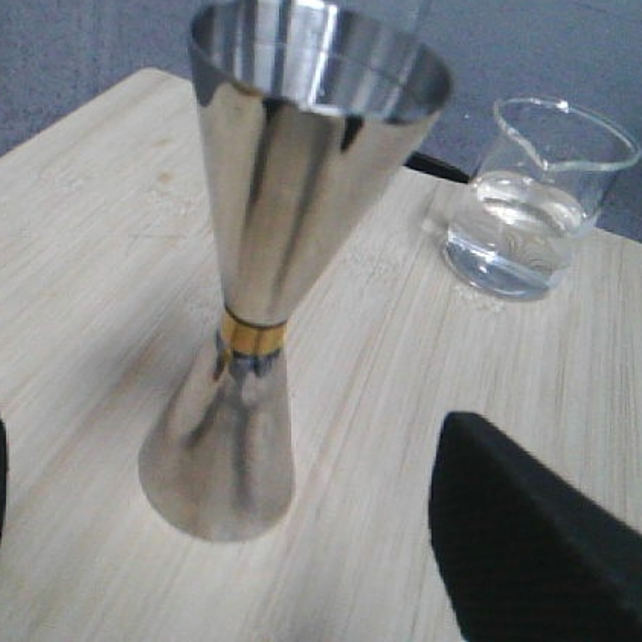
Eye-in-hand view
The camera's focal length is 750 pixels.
Prompt: Estimate the straight-line distance from the gripper tips to the jigger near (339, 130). I need it in m. Tell me briefly.
Response: The jigger is 0.053m away.

